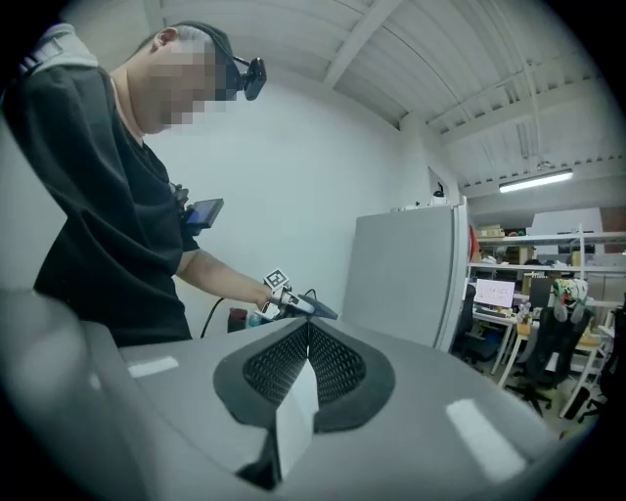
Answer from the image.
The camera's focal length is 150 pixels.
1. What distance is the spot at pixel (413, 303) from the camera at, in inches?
20.4 inches
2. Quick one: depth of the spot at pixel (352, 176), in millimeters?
1002 millimeters
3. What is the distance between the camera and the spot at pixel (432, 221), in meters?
0.485 meters
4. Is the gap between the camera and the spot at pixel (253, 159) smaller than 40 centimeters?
No
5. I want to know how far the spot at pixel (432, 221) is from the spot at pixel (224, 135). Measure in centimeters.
117.2 centimeters
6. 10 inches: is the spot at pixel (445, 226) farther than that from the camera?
Yes
